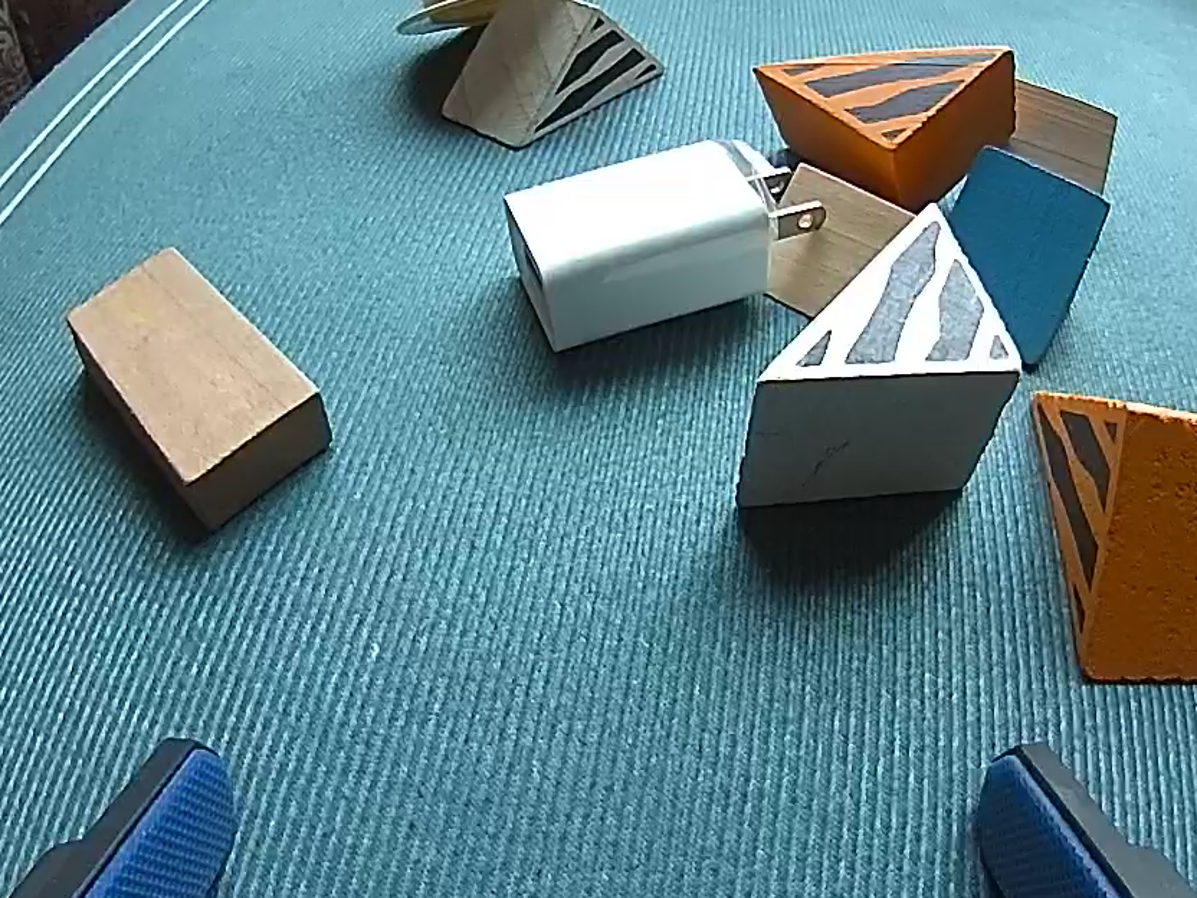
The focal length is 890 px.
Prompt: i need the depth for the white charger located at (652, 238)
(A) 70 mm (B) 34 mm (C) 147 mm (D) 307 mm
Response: C

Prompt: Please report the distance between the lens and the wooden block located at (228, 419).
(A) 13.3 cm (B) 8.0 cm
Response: A

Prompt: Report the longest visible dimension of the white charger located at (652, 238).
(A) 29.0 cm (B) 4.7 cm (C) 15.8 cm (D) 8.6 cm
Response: B

